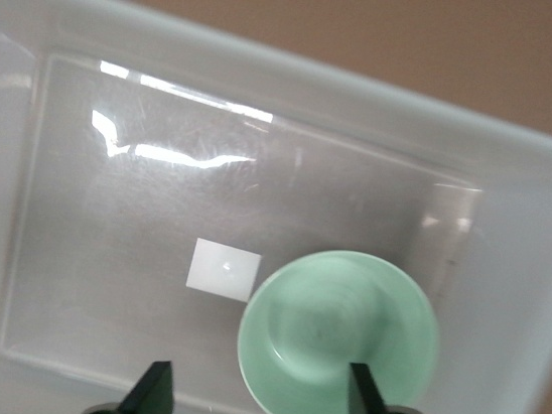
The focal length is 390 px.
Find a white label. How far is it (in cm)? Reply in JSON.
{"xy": [223, 268], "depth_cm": 27.0}
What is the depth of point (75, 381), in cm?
28.3
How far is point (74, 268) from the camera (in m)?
0.267
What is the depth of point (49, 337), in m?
0.276
